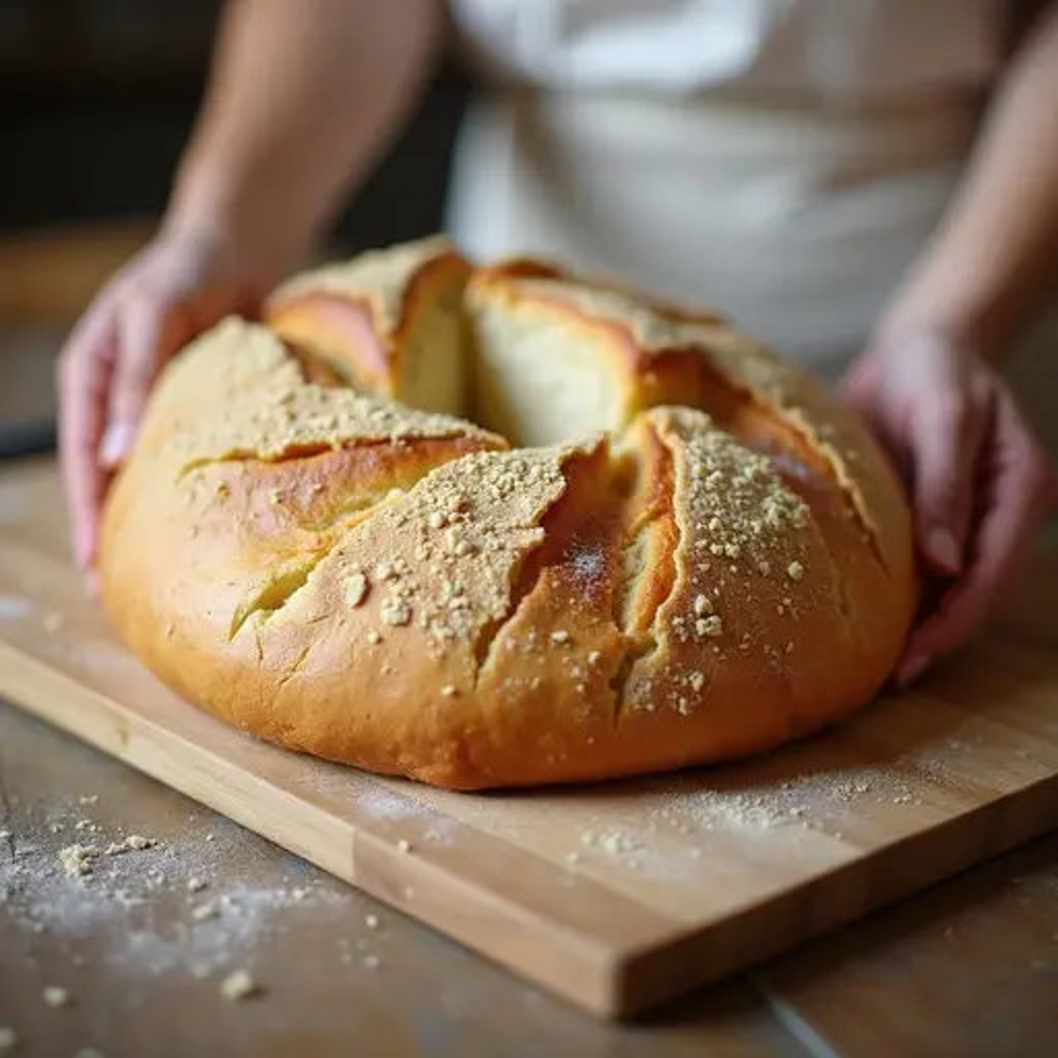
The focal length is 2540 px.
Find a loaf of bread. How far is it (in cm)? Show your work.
Location: (505, 532)
Opposite edges: (114, 494), (908, 569)
Span in pixels = √((908 - 114)² + (569 - 494)²) = 798 px
True span ≈ 31.0 cm
Distance = focal length · true span / span in pixels = 2540 · 31.0 / 798 = 98.7 cm
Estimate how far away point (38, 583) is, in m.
1.154
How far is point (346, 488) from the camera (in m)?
0.989
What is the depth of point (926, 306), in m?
1.203
